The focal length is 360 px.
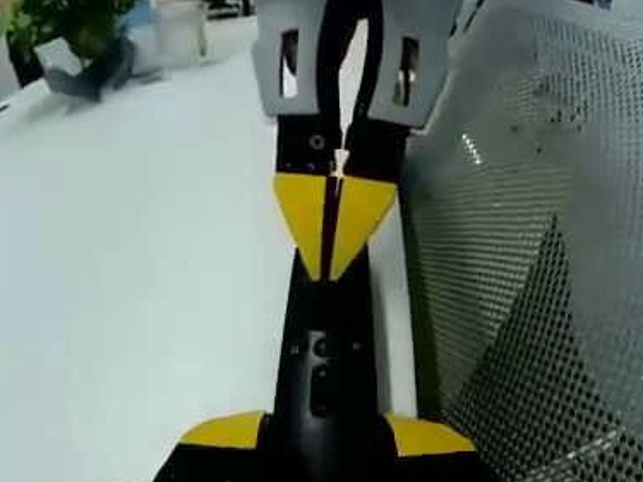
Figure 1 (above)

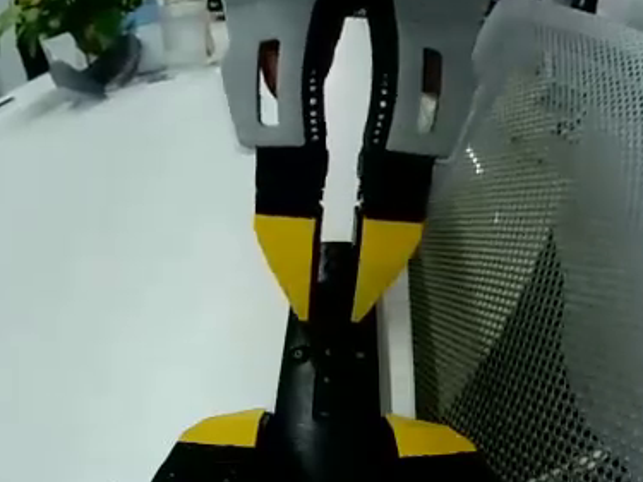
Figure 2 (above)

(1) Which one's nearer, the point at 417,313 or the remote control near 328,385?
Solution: remote control near 328,385
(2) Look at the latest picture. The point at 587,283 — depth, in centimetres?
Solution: 12.8
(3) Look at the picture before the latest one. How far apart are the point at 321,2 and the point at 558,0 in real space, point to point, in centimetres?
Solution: 15.0
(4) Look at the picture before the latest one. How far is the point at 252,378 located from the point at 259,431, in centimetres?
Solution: 5.1
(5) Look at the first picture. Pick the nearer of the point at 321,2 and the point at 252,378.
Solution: point at 321,2
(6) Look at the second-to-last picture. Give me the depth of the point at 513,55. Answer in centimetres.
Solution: 18.0
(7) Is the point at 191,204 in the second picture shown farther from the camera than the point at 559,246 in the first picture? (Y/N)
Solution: Y
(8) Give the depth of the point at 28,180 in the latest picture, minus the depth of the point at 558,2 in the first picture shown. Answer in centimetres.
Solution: 13.6
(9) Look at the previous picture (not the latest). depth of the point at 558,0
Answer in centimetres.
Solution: 14.3
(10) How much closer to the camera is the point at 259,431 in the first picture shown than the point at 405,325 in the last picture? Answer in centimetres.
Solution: 7.0
